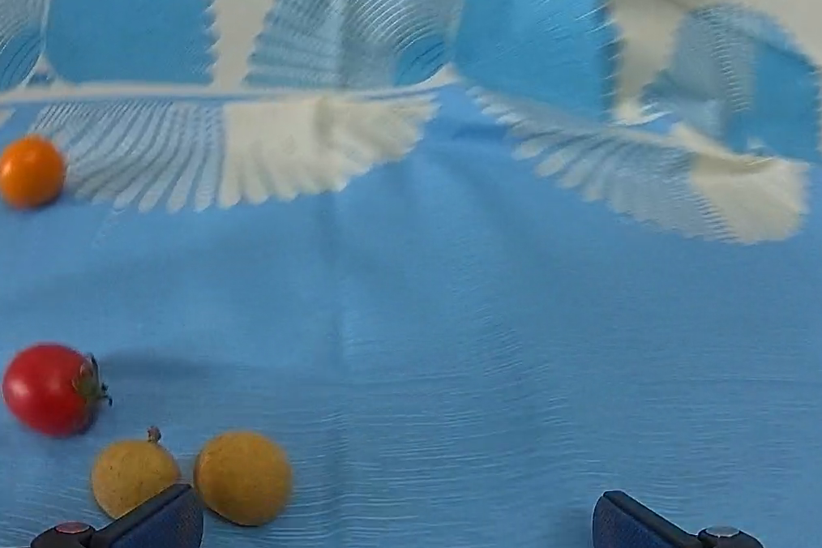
From the camera's view, does the yellow-green round fruit at pixel <241, 471> sit to the right or to the left of the red tomato at pixel <51, 387>?
=> Right.
Is the yellow-green round fruit at pixel <241, 471> too wide to fit between gripper fingers that open to 1.2 cm?
=> Yes.
As seen in the frame, should the yellow-green round fruit at pixel <241, 471> be carried up or down to reach the red tomato at pixel <51, 387>?
=> Up.
